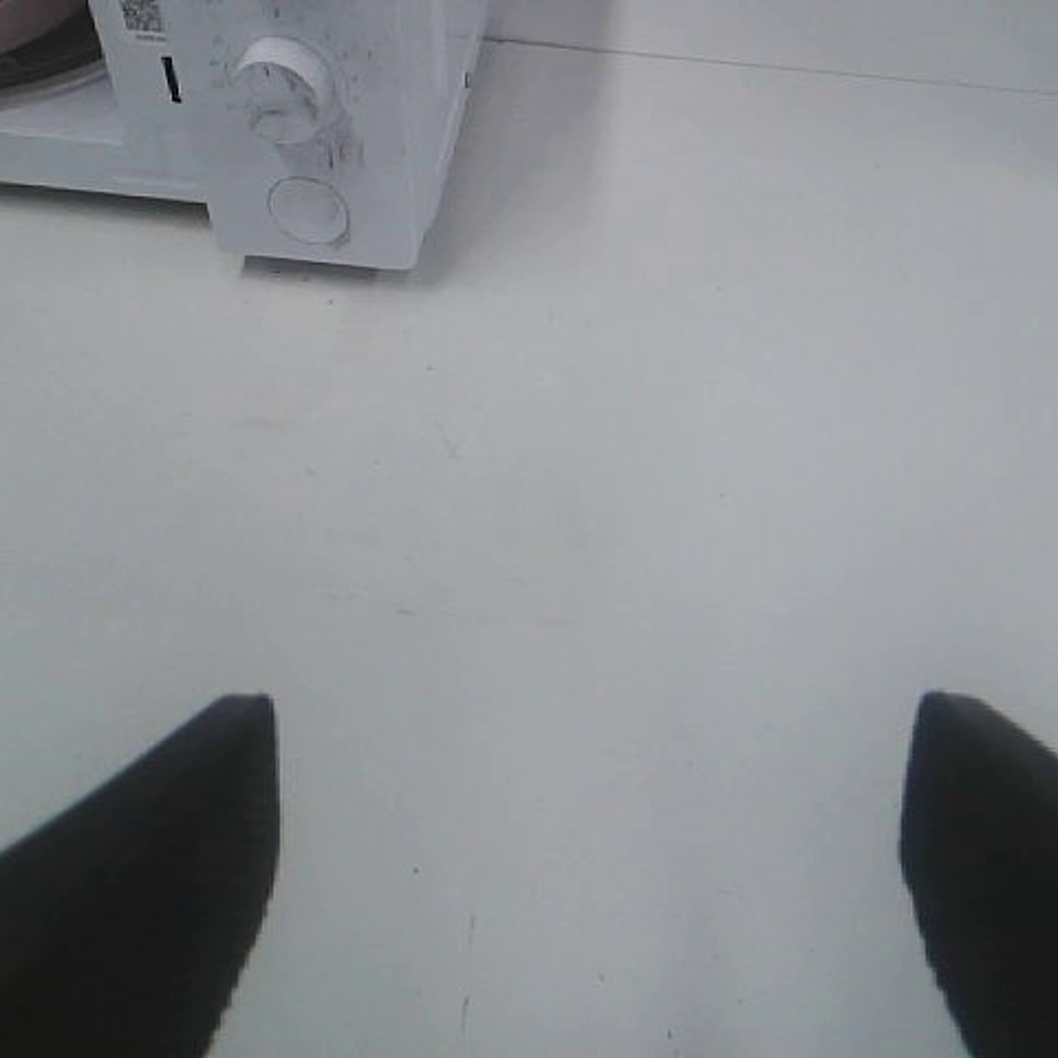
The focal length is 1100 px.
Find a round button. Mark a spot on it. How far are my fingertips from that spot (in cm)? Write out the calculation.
Where the fingertips would meet: pixel (599, 772), depth: about 12.0 cm
Round button: pixel (305, 208), depth: about 49.3 cm
Ahead = object depth - fingertip depth = 49.3 - 12.0 = 37.3 cm
Right of the fingertips: about -13.1 cm
Down from the fingertips: about -15.5 cm
Straight-line distance = sqrt(ahead^2 + right^2 + down^2) = sqrt(37.3^2 + (-13.1)^2 + (-15.5)^2) = 42.5 cm
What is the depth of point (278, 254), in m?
0.514
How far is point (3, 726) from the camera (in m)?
0.379
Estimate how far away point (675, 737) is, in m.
0.392
